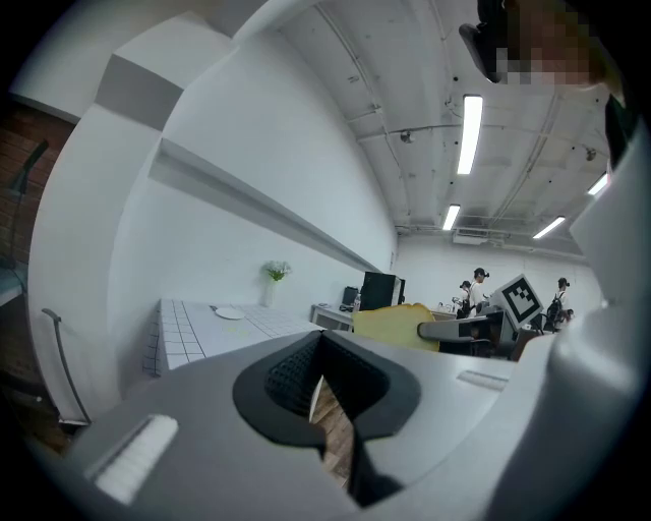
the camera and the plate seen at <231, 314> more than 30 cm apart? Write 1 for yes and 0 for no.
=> 1
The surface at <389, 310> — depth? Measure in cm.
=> It's 23.8 cm away.
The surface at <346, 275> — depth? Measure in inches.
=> 83.7 in from the camera.
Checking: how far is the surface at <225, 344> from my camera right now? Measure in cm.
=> 46.5 cm from the camera.
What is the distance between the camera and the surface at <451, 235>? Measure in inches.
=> 153.5 in or so.
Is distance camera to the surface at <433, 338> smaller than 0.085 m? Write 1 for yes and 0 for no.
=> 0
